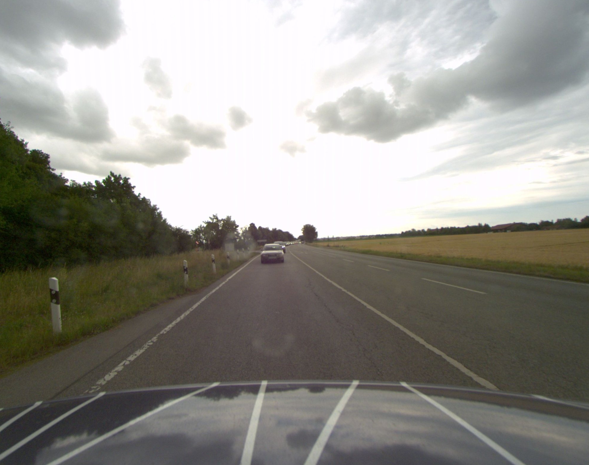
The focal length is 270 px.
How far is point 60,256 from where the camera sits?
15.0 m

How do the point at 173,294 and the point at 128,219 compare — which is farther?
the point at 128,219

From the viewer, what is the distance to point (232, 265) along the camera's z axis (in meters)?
18.8

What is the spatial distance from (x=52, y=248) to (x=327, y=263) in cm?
1782

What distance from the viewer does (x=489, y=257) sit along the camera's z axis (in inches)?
787

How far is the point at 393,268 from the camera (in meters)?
15.6

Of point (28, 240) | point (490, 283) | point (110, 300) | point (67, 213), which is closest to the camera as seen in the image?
point (110, 300)

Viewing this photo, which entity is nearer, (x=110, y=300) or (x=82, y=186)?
(x=110, y=300)

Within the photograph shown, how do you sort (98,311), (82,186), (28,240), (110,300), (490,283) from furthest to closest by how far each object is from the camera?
(82,186) → (28,240) → (490,283) → (110,300) → (98,311)

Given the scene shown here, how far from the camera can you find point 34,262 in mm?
13799

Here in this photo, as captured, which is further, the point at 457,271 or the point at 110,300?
the point at 457,271

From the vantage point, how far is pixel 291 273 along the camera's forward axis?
14087mm

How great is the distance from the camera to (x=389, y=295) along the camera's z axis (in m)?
8.20

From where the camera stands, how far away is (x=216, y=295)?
8570 millimetres

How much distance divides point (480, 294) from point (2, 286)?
50.9 ft

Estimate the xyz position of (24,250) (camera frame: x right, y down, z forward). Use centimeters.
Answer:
(-1639, 105, 1458)

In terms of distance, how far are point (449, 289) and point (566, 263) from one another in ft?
33.6

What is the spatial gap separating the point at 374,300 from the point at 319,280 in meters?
4.09

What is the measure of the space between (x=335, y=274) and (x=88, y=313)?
32.7ft

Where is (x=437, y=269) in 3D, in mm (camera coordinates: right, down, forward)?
(7313, 1967, 14917)

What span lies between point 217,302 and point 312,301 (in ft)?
8.91

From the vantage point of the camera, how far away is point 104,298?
23.8 feet

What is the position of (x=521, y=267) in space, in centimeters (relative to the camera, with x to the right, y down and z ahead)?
(1040, 169, 1373)
